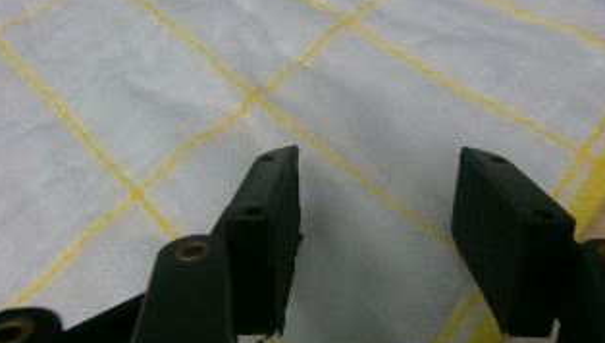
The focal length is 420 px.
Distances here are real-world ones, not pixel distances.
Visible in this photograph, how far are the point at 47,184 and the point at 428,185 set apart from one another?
11.2 centimetres

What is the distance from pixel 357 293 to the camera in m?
0.10

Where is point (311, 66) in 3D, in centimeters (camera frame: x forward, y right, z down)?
(14.4, 0.3, -3.6)

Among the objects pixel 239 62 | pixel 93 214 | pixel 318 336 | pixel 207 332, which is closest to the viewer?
pixel 207 332

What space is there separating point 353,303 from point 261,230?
48 millimetres

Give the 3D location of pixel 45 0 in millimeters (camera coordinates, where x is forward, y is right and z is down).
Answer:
(174, -102, -68)

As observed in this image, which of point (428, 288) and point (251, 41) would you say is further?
point (251, 41)

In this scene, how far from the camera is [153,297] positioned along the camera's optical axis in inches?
2.28

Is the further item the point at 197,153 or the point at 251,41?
the point at 251,41

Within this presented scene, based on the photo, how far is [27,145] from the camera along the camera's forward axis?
13.8 centimetres

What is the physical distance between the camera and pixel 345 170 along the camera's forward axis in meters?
0.12

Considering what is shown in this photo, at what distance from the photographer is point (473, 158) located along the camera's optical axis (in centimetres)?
8.4

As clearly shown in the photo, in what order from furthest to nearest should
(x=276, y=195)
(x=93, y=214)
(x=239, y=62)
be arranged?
(x=239, y=62) > (x=93, y=214) > (x=276, y=195)

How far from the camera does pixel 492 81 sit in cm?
13.3

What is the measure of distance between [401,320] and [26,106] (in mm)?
137

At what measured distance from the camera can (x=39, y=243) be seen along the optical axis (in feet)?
0.40

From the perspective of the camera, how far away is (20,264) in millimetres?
119

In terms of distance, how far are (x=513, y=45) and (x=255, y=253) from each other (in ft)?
0.40

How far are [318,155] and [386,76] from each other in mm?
38

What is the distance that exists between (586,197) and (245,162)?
98 mm

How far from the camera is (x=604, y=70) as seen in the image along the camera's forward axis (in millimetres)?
131

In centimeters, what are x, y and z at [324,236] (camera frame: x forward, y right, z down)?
(11.4, 0.6, 1.7)

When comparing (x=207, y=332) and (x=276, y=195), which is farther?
(x=276, y=195)
